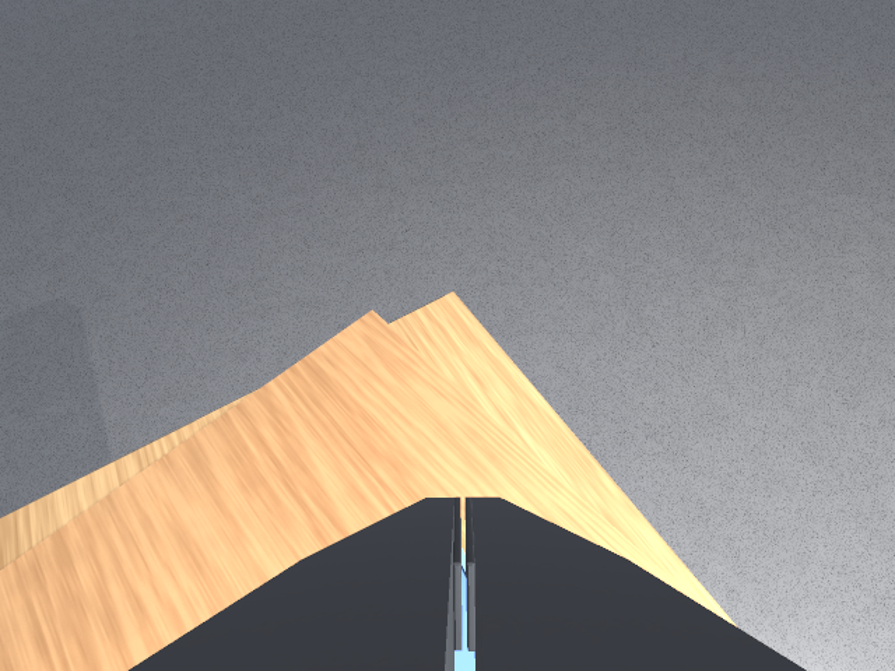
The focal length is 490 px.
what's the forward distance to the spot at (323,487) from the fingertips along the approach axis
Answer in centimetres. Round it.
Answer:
27
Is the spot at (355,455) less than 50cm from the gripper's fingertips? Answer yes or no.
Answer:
yes
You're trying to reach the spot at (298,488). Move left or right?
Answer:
left
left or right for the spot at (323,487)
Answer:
left
